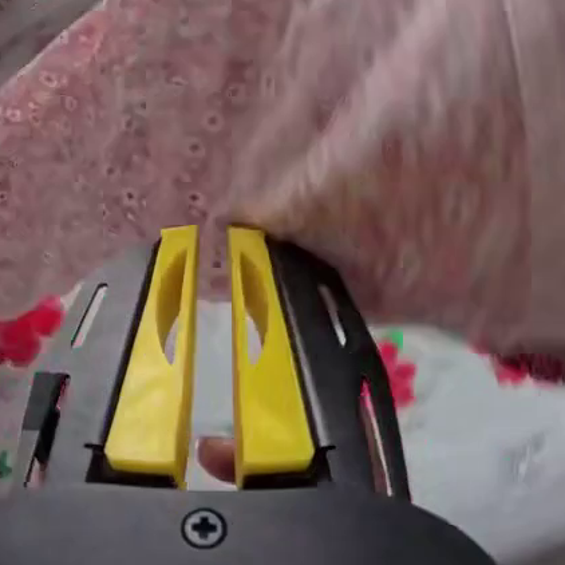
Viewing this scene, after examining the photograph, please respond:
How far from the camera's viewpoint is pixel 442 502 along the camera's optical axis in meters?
0.283

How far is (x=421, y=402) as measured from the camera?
1.083ft

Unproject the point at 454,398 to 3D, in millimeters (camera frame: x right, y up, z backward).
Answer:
(158, -104, -325)

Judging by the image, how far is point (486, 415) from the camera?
31.1 cm

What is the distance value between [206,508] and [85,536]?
0.059 feet

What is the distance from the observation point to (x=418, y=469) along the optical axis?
302 mm

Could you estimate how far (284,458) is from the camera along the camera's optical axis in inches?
2.55

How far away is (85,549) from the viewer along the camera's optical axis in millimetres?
41

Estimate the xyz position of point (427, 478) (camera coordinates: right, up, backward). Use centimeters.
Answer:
(13.0, -16.5, -29.6)

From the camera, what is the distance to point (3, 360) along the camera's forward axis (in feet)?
1.398

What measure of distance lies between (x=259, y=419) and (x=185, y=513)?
0.024 meters

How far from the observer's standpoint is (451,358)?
0.343 metres

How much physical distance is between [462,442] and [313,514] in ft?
1.032

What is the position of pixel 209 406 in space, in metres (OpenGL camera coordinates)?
(-0.067, -0.123, -0.358)

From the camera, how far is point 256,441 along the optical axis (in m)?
0.066

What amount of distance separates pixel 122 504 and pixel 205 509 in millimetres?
12
